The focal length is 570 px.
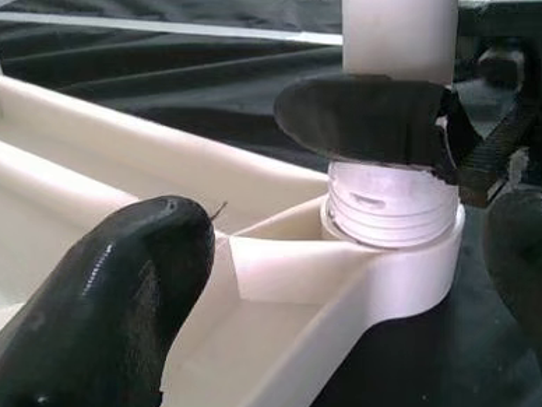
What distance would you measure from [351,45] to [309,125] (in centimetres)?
3.0

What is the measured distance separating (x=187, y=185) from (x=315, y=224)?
0.278ft

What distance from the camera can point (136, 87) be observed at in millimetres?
420

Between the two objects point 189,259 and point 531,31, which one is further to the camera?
point 531,31

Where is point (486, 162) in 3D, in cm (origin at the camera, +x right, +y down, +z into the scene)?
(6.1, -1.2, 15.8)

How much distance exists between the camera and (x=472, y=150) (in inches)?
6.59

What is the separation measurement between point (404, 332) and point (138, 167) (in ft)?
0.548

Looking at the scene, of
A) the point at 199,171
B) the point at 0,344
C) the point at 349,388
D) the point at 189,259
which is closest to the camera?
the point at 0,344

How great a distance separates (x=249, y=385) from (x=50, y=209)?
0.483 ft

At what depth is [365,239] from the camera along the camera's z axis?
220 mm

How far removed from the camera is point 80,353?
6.2 centimetres

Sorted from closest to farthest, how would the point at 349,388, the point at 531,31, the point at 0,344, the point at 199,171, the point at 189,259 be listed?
the point at 0,344
the point at 189,259
the point at 531,31
the point at 349,388
the point at 199,171

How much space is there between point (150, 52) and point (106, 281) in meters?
0.434

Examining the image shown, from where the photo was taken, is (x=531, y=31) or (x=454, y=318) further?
(x=454, y=318)

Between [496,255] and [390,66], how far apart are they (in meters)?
0.097

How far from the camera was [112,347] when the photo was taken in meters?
0.066

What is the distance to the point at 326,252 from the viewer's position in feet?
0.723

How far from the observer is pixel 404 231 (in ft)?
0.703

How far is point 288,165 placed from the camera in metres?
0.264

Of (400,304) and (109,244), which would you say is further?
(400,304)

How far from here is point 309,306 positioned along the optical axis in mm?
226

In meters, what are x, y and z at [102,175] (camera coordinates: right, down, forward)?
(-0.093, -0.016, 0.318)

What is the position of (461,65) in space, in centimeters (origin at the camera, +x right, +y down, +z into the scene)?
(6.3, -4.6, 18.4)
